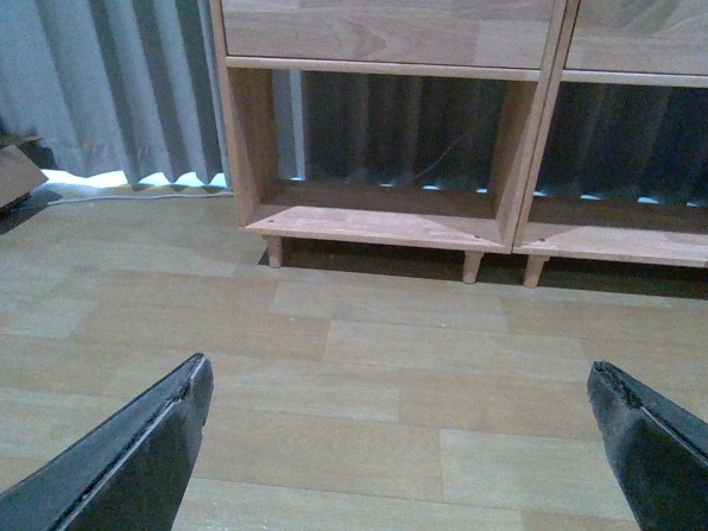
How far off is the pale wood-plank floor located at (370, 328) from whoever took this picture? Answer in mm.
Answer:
It's about 986 mm away.
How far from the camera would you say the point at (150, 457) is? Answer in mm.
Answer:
76 mm from the camera.
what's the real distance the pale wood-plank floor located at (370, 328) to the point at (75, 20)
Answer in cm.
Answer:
Roughly 102.4 cm in a straight line.
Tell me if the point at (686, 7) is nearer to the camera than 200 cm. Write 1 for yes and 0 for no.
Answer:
1
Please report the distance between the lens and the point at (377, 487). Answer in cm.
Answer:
Estimated at 67.2 cm.
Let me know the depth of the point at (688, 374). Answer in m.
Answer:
Approximately 0.877 m.
